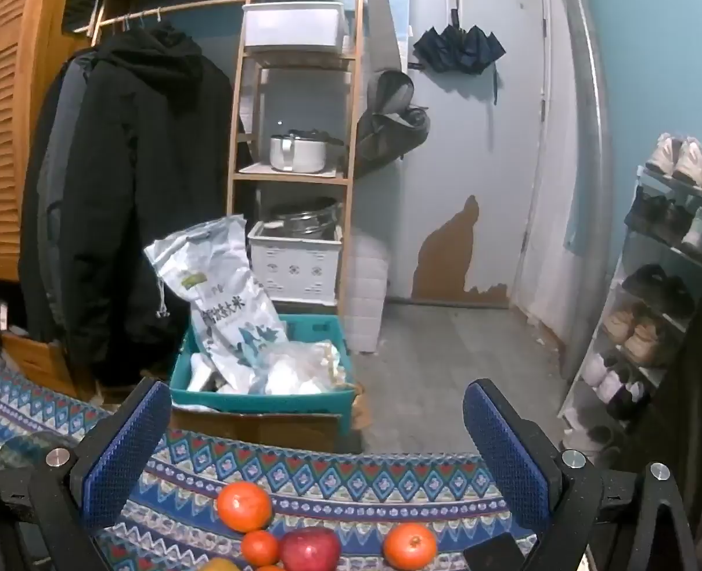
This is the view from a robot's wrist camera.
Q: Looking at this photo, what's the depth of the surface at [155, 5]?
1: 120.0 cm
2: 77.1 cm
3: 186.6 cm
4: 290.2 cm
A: 2: 77.1 cm
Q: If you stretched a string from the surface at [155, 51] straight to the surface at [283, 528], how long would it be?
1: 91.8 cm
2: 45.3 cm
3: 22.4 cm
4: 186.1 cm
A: 1: 91.8 cm
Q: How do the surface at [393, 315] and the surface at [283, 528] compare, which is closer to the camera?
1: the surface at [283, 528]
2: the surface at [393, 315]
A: 1: the surface at [283, 528]
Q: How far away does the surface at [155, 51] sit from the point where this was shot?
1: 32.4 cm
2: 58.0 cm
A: 2: 58.0 cm
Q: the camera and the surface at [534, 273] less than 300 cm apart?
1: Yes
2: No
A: 1: Yes
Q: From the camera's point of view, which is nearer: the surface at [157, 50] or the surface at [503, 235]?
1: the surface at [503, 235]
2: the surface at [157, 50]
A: 2: the surface at [157, 50]
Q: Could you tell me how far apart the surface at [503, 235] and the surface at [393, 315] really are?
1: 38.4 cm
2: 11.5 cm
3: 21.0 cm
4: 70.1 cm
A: 4: 70.1 cm
